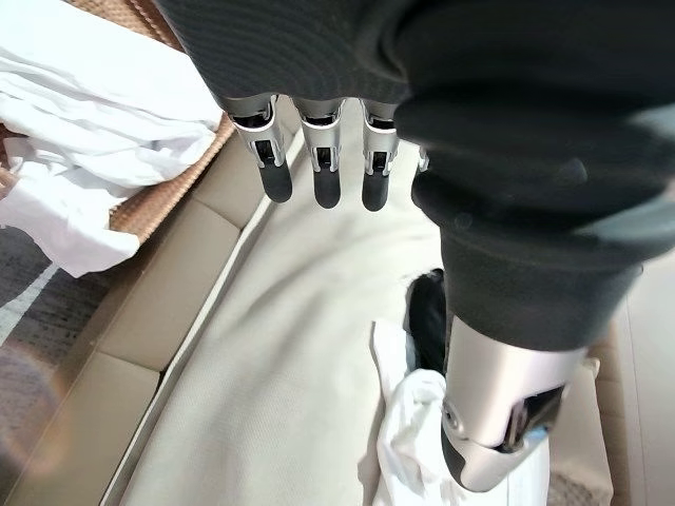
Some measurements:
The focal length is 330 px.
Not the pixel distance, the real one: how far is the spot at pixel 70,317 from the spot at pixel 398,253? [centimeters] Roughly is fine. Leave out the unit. 51
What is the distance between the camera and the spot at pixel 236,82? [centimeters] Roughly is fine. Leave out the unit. 8
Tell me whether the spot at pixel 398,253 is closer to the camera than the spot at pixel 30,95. No.
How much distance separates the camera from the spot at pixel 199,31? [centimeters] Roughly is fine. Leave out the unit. 7
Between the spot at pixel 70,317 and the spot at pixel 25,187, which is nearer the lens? spot at pixel 25,187
